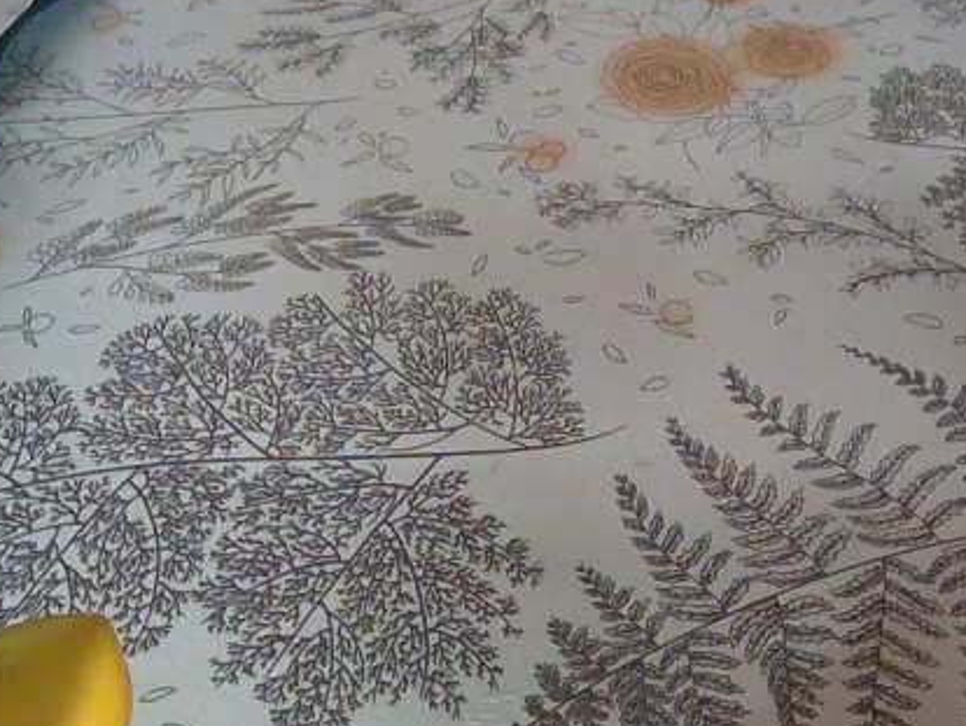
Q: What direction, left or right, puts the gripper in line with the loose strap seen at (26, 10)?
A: Left.
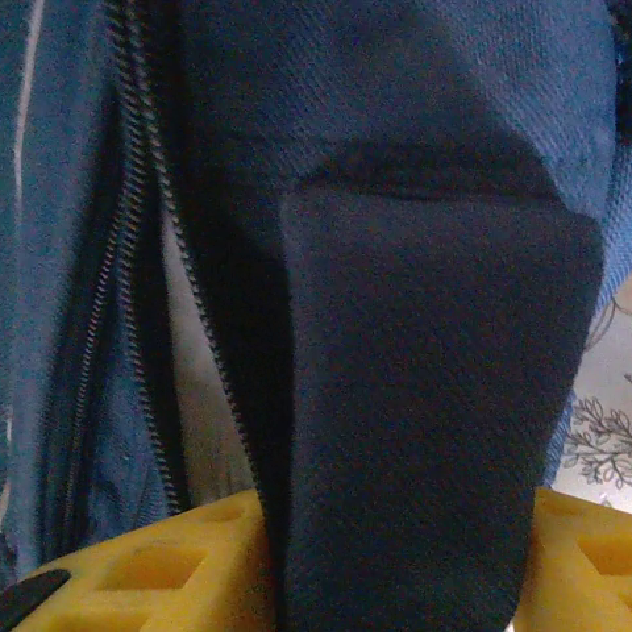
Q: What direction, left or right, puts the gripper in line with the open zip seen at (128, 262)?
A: Left.
